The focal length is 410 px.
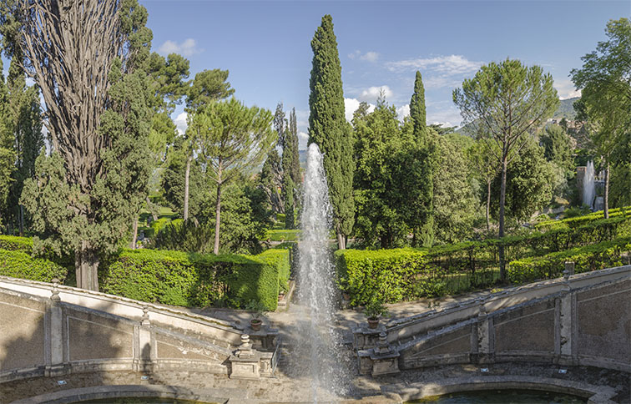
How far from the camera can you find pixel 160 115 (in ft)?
95.8

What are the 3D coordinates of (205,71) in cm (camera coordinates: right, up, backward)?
(-897, 1068, -3384)

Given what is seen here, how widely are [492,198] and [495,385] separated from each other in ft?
74.1

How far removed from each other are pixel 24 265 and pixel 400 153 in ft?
52.7

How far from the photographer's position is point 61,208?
1371cm

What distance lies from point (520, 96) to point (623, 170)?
8.23 m

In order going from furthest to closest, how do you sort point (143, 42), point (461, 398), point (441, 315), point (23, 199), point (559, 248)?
point (143, 42), point (559, 248), point (23, 199), point (441, 315), point (461, 398)

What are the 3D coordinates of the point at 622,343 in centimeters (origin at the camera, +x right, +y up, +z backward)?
(709, -327, -957)

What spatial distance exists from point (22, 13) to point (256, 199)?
41.2ft

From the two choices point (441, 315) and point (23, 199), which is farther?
point (23, 199)

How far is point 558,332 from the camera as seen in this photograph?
1021 cm

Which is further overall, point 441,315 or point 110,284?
point 110,284

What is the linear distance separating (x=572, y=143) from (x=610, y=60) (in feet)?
165

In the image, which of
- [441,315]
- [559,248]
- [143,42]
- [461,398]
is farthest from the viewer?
[143,42]

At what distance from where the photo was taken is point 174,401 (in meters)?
9.09

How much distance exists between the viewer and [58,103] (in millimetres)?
14570

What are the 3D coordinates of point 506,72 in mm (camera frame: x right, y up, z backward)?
(7868, 5355, -17078)

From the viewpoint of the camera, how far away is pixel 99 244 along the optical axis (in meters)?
14.4

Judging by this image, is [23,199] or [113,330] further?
[23,199]

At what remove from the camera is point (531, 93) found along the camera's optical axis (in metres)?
17.2

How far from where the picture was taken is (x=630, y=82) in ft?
55.3

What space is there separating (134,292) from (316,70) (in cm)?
1173

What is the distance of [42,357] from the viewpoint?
10141 millimetres
